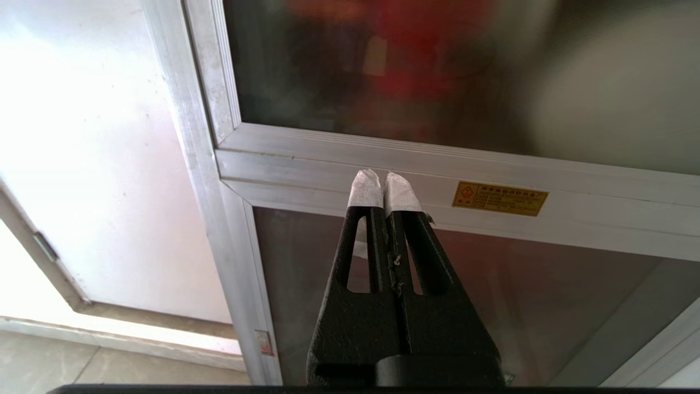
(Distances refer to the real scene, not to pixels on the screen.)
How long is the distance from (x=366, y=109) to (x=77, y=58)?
0.545 meters

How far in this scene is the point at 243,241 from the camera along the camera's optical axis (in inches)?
18.67

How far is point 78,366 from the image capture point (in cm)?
112.4

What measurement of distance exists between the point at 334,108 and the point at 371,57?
0.197ft

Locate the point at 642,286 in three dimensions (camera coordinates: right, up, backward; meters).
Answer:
(0.343, -0.104, -0.419)

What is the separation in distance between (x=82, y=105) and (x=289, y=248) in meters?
0.495

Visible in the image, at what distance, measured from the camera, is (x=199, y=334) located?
3.444 ft

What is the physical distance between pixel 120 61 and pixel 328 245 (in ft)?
1.516

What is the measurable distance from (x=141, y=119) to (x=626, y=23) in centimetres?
69.4

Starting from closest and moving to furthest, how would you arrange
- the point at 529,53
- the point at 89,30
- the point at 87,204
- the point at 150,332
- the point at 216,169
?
the point at 529,53, the point at 216,169, the point at 89,30, the point at 87,204, the point at 150,332

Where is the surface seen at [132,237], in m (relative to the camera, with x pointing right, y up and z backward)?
(-0.530, -0.092, -0.851)

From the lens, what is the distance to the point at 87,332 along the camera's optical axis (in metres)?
1.137

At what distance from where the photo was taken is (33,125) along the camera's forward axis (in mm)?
683

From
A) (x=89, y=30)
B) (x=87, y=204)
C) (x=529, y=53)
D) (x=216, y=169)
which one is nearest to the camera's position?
(x=529, y=53)

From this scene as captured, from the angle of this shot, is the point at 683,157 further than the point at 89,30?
No

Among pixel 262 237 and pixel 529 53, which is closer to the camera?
pixel 529 53

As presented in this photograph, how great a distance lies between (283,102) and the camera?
1.139 ft

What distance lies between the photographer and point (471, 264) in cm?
44.0

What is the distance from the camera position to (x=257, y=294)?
0.548m

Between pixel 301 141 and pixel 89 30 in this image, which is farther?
pixel 89 30

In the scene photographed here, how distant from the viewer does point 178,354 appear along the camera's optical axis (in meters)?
1.139

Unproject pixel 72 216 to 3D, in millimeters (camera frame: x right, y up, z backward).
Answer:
(-664, -41, -837)

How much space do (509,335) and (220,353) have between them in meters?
0.914
